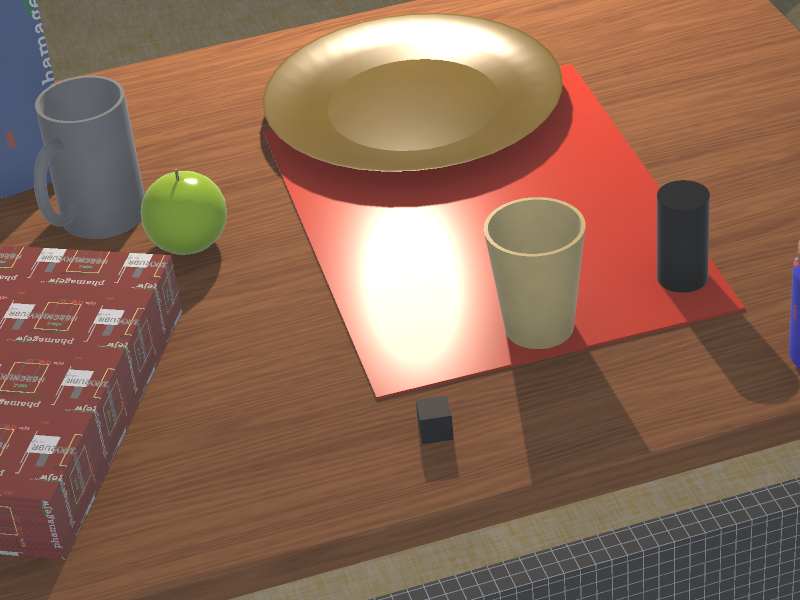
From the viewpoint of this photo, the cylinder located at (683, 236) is 1.4 m away.
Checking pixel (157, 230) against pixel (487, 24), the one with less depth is pixel (157, 230).
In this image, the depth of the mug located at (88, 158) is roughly 1.5 m.
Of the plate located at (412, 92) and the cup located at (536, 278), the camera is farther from the plate.
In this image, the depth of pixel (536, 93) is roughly 1.7 m.
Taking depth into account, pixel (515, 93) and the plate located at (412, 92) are 0.1 m apart.
